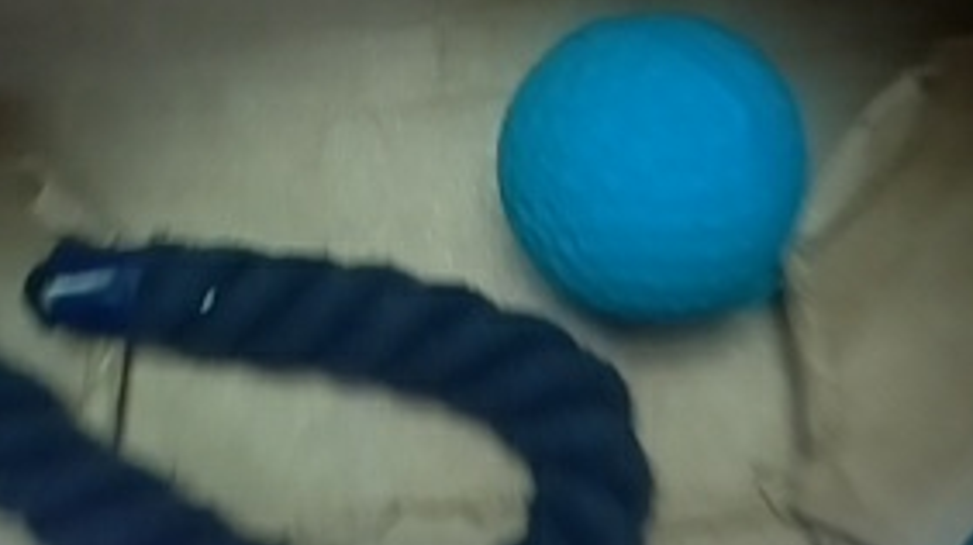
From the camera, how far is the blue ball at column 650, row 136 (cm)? It's roughly 14.1 cm from the lens.
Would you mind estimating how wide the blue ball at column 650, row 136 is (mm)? 39 mm
